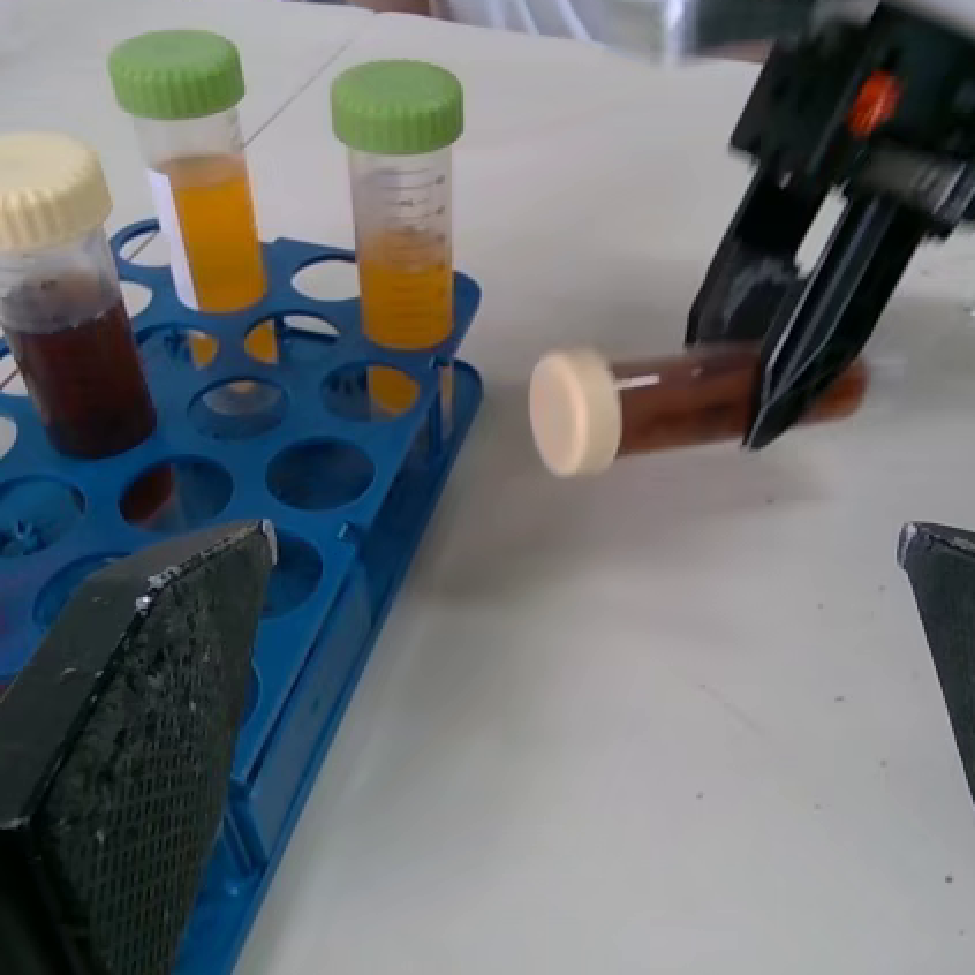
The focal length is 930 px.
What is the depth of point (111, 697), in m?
0.065
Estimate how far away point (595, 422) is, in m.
0.244
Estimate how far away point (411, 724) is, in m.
0.237
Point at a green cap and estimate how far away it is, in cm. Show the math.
Position in the image: (397, 107)
Opposite edges: (333, 107), (462, 107)
Size in the image = 462 - 333 = 129 px
Actual size: about 3.2 cm
Distance from the camera = focal length * actual size / size in the image = 930 * 3.2 / 129 = 23.1 cm
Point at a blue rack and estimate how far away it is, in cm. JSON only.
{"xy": [330, 441], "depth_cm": 24.7}
